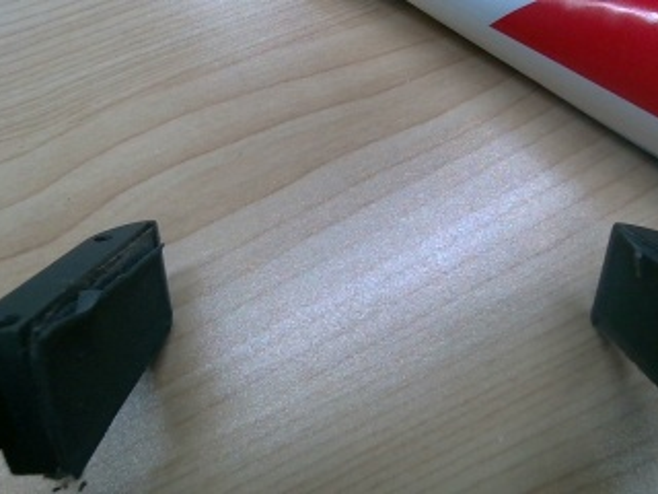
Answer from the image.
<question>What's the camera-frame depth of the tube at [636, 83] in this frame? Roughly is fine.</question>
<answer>about 97 mm</answer>
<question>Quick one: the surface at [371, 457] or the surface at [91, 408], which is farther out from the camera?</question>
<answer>the surface at [371, 457]</answer>
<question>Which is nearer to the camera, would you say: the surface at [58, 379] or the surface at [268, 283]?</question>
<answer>the surface at [58, 379]</answer>
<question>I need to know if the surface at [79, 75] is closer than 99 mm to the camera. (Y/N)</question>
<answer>N</answer>
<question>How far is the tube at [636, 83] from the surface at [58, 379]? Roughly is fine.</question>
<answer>about 125 mm</answer>
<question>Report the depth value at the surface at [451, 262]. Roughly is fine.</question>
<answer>about 104 mm</answer>
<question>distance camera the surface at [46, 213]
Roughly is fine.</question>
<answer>about 112 mm</answer>
